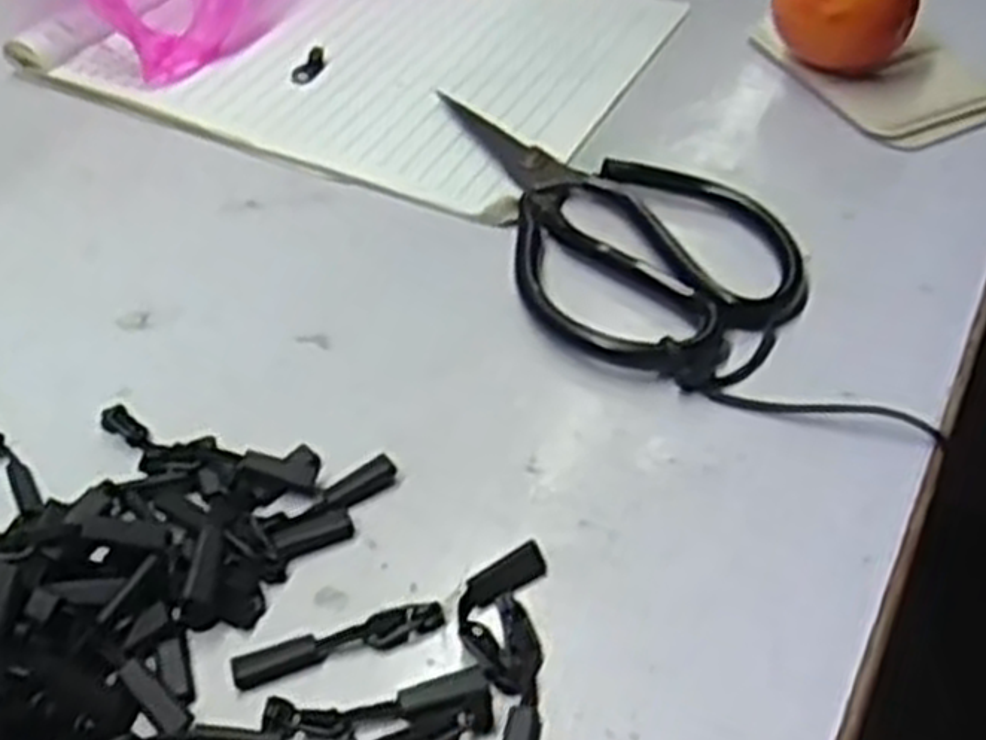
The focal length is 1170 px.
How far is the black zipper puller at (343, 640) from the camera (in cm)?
32.3
